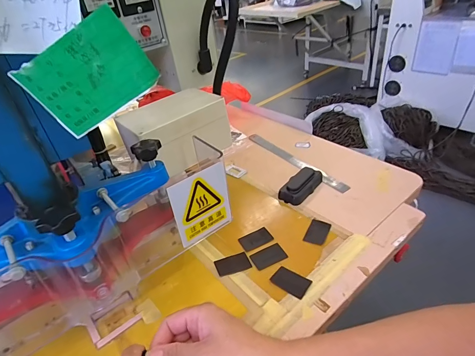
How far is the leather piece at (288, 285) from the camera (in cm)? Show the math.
Opposite edges: (273, 273), (307, 291)
Real size ≈ 5.6 cm
Size in the image = √((307 − 273)² + (291 − 273)²) = 38 px
Focal length ≈ 310 px
Distance from the camera = focal length × real size / size in the image = 310 × 5.6 / 38 = 45.7 cm
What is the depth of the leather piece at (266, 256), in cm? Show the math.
Opposite edges: (253, 263), (283, 249)
Real size ≈ 5.5 cm
Size in the image = √((283 − 253)² + (263 − 249)²) = 33 px
Distance from the camera = focal length × real size / size in the image = 310 × 5.5 / 33 = 51.7 cm
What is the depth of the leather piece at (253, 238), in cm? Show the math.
Opposite edges: (241, 246), (270, 232)
Real size ≈ 5.5 cm
Size in the image = √((270 − 241)² + (246 − 232)²) = 32 px
Distance from the camera = focal length × real size / size in the image = 310 × 5.5 / 32 = 53.3 cm
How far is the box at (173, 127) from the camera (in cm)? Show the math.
Opposite edges: (127, 151), (227, 112)
Real size ≈ 18.3 cm
Size in the image = √((227 − 127)² + (151 − 112)²) = 107 px
Distance from the camera = focal length × real size / size in the image = 310 × 18.3 / 107 = 53.0 cm
